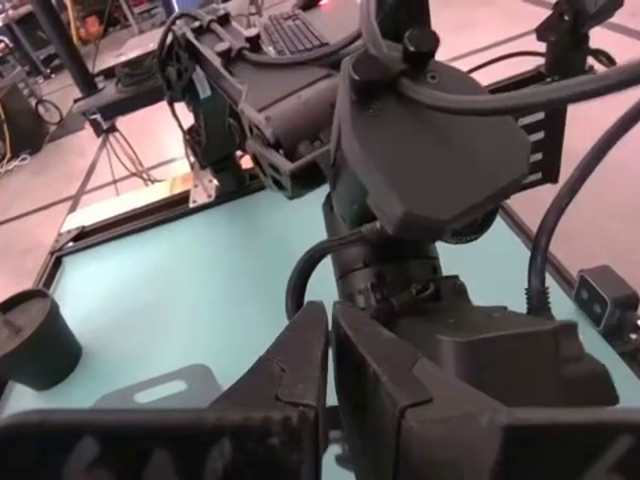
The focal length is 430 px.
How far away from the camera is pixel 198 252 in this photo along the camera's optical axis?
701 millimetres

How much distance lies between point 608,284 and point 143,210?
761 mm

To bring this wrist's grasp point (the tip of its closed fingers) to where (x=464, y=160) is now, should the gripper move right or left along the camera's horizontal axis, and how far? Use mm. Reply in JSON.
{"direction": "right", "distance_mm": 47}

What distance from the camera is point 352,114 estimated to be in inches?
6.04

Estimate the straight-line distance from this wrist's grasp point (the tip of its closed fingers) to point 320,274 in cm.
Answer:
48.1

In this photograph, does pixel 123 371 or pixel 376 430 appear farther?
pixel 123 371

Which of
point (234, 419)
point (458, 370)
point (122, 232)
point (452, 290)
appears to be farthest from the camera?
point (122, 232)

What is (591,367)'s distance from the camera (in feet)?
0.544

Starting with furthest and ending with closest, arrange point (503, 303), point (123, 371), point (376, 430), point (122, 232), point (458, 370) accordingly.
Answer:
1. point (122, 232)
2. point (123, 371)
3. point (503, 303)
4. point (458, 370)
5. point (376, 430)

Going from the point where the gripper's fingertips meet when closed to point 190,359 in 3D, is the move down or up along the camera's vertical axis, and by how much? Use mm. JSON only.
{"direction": "down", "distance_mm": 131}

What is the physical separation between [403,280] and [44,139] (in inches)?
211.52

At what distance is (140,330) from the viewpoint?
59.9 cm

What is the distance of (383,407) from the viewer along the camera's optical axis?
66 mm

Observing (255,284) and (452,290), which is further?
(255,284)

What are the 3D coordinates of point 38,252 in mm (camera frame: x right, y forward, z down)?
(-1909, 2773, 85)

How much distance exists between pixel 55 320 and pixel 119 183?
297.4 cm

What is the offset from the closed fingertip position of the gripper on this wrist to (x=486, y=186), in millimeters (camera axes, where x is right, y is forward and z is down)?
(54, 42, -39)

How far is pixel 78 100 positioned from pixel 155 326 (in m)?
0.827

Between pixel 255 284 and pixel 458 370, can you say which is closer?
pixel 458 370

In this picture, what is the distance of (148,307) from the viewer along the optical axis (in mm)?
632

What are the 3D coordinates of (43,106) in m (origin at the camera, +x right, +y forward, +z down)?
(-3.178, 4.719, -1.541)

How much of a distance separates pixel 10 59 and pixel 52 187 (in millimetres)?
2084

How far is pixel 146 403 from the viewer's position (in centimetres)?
43.3

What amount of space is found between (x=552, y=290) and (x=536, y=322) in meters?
0.357

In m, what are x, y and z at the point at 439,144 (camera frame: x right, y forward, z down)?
(0.041, 0.152, -0.033)

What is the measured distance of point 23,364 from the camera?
50.7 centimetres

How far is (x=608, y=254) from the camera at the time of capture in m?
1.519
